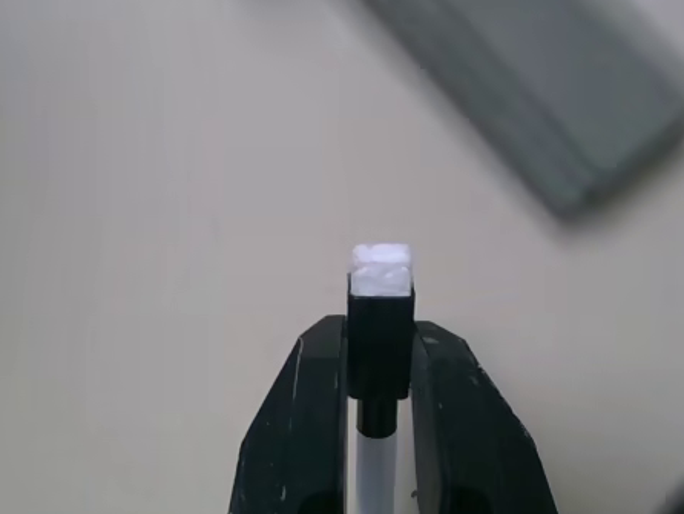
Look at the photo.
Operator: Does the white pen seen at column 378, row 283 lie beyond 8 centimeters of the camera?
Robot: yes
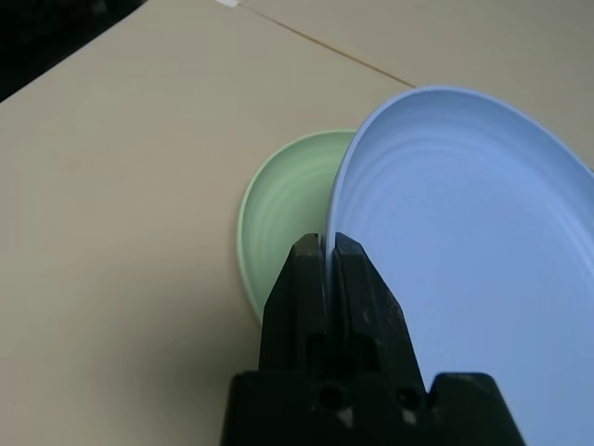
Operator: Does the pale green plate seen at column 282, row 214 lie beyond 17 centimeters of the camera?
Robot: yes
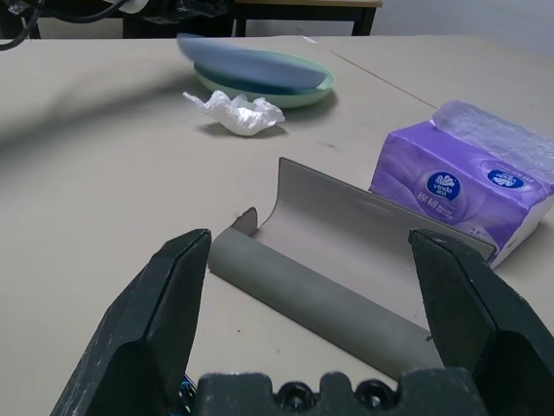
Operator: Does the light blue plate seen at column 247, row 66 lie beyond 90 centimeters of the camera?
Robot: no
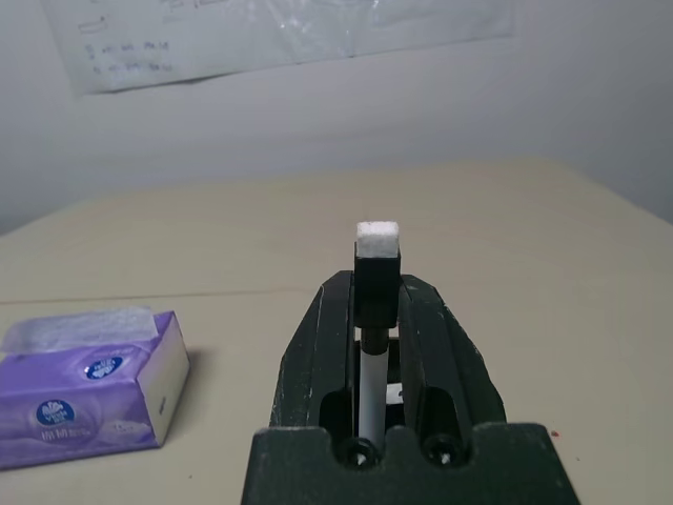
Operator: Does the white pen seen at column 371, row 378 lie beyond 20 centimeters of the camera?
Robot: no
